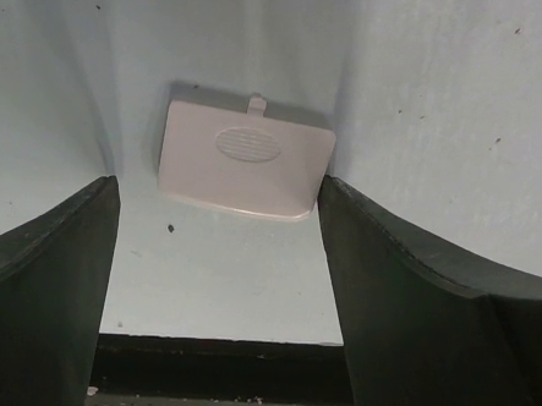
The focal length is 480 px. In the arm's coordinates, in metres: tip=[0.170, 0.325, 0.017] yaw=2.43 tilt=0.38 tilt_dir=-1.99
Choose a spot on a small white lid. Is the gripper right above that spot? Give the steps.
Small white lid: at (247, 163)
Spot straight below the gripper: (219, 180)
Offset right in the image ≈ 0.009 m
Offset up in the image ≈ 0.006 m
Image right, in the arm's axes = (cos(yaw), sin(yaw)) = (cos(2.43), sin(2.43)) = (-0.757, 0.653)
Image up, in the arm's axes = (-sin(yaw), cos(yaw)) = (-0.653, -0.757)
Move = offset right · image right + offset up · image up = 0.009 · (-0.757, 0.653) + 0.006 · (-0.653, -0.757) = (-0.011, 0.001) m
Goal = tip + move = (0.170, 0.325) + (-0.011, 0.001) = (0.159, 0.326) m
Length of the move = √((-0.011)² + 0.001²) = 0.011 m
Lined up (within 0.02 m)? 0.011 < 0.02, so yes
